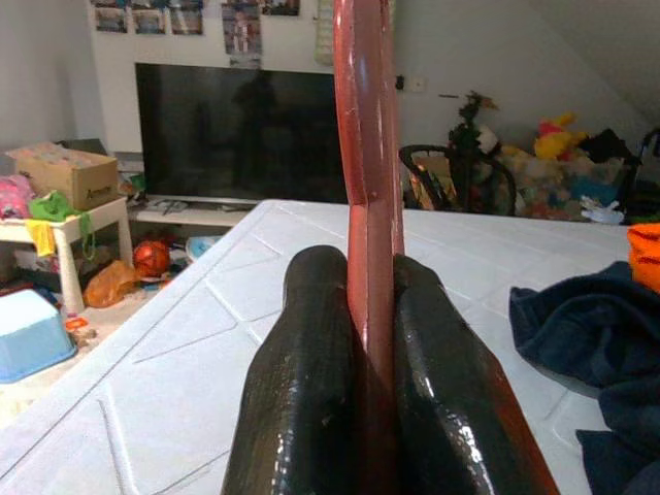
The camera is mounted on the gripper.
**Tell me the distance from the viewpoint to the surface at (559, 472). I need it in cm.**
It's about 23.9 cm away.

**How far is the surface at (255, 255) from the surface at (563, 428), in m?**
My estimate is 0.384 m.

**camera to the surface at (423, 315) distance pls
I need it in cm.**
The surface at (423, 315) sits about 6.9 cm away.

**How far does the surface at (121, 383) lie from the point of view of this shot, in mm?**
Around 290 mm.

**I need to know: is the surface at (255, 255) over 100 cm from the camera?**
nope

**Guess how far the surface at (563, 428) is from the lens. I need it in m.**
Maybe 0.267 m.

